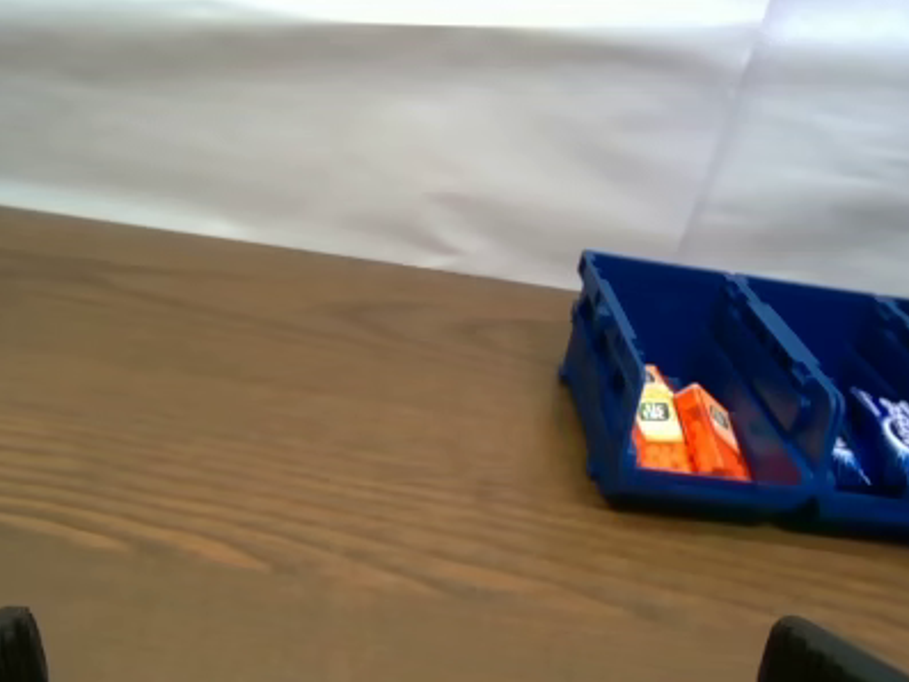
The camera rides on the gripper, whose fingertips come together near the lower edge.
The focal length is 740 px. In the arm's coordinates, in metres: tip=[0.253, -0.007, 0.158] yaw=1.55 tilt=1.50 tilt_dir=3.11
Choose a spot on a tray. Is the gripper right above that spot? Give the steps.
Tray: pixel (598, 362)
Where the gripper would land: below the picture
Error right in the picture ≈ 0.115 m
Error up in the picture ≈ 0.304 m
Picture right, in the arm's axes = (cos(yaw), sin(yaw)) = (cos(1.55), sin(1.55)) = (0.021, 1.000)
Picture up, in the arm's axes = (-sin(yaw), cos(yaw)) = (-1.000, 0.021)
Move = error right · picture right + error up · picture up = 0.115 · (0.021, 1.000) + 0.304 · (-1.000, 0.021) = (-0.302, 0.121) m
Goal = tip + move = (0.253, -0.007) + (-0.302, 0.121) = (-0.049, 0.114) m
Length of the move = √((-0.302)² + 0.121²) = 0.325 m
Lined up (within 0.02 m)? 0.325 ≥ 0.02, so no
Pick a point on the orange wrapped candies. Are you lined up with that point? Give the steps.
Orange wrapped candies: pixel (690, 426)
Where the gripper would land: below the picture
Error right in the picture ≈ 0.167 m
Error up in the picture ≈ 0.281 m
Picture right, in the arm's axes = (cos(yaw), sin(yaw)) = (cos(1.55), sin(1.55)) = (0.021, 1.000)
Picture up, in the arm's axes = (-sin(yaw), cos(yaw)) = (-1.000, 0.021)
Move = error right · picture right + error up · picture up = 0.167 · (0.021, 1.000) + 0.281 · (-1.000, 0.021) = (-0.277, 0.173) m
Goal = tip + move = (0.253, -0.007) + (-0.277, 0.173) = (-0.024, 0.166) m
Length of the move = √((-0.277)² + 0.173²) = 0.327 m
Lined up (within 0.02 m)? 0.327 ≥ 0.02, so no
